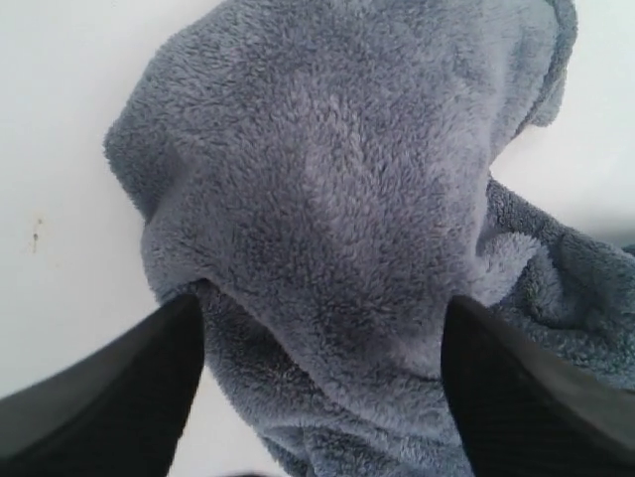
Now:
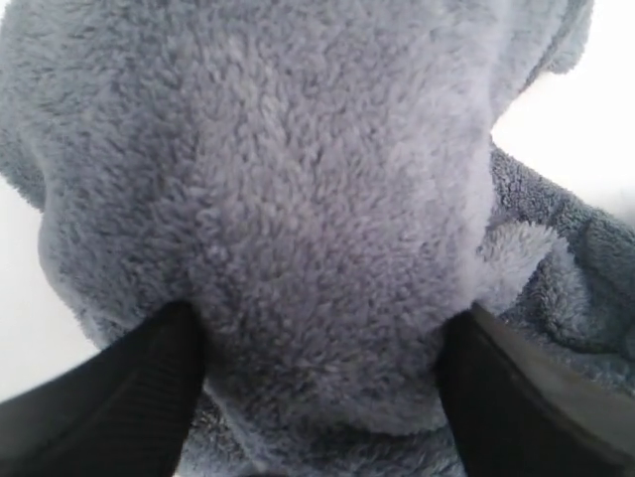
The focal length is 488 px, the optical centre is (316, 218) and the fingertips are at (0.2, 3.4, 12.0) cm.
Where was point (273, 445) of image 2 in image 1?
[343, 366]
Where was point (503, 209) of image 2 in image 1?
[499, 226]
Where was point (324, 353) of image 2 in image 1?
[381, 297]
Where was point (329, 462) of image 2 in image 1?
[380, 387]
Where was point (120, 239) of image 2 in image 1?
[239, 212]
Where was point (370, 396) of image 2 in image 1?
[409, 334]
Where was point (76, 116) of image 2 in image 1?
[216, 132]
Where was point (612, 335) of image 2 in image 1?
[578, 316]
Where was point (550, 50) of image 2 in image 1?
[532, 110]
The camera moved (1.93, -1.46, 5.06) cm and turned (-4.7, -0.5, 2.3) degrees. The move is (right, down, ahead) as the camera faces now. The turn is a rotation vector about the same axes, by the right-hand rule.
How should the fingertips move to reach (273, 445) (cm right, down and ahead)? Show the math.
Same point in image 1: (343, 366)
Lens distortion: small
With the camera's turn undone = (343, 366) rotated by (4.7, 0.5, -2.3) degrees = (352, 322)
Shift in y = 322 - 445 = -123 px
Pixels from centre = 322 - 218 = 104 px
Depth = (focal length * move down - pixels from centre * move ahead) / shift = (488 * (-1.46) - 104 * 5.06) / (-123) = (-712.48 - 526.24) / (-123) = -1238.72 / (-123) = 10.1 cm
Right of the camera = (x - centre x) * depth / focal length = (273 - 316) * 10.1 / 488 = -0.9 cm
Down from the camera = (y - centre y) * depth / focal length = (445 - 218) * 10.1 / 488 = 4.7 cm
From the fingertips = (right, down, depth) - fingertips = (-0.9, 4.7, 10.1) - (0.2, 3.4, 12.0) = (-1.1, 1.3, -1.9) cm
Would the fingertips close on that exact spot? yes
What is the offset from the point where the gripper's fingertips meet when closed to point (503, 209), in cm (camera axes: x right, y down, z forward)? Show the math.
Same point in image 1: (499, 226)
Lens distortion: small
With the camera's turn undone = (499, 226) rotated by (4.7, 0.5, -2.3) degrees = (504, 178)
Shift in y = 178 - 209 = -31 px
Pixels from centre = 178 - 218 = -40 px
Depth = (focal length * move down - pixels from centre * move ahead) / shift = (488 * (-1.46) - (-40) * 5.06) / (-31) = (-712.48 - (-202.4)) / (-31) = -510.08 / (-31) = 16.5 cm
Right of the camera = (x - centre x) * depth / focal length = (503 - 316) * 16.5 / 488 = 6.3 cm
Down from the camera = (y - centre y) * depth / focal length = (209 - 218) * 16.5 / 488 = -0.3 cm
From the fingertips = (right, down, depth) - fingertips = (6.3, -0.3, 16.5) - (0.2, 3.4, 12.0) = (6.1, -3.7, 4.5) cm
Would the fingertips close on that exact spot? no
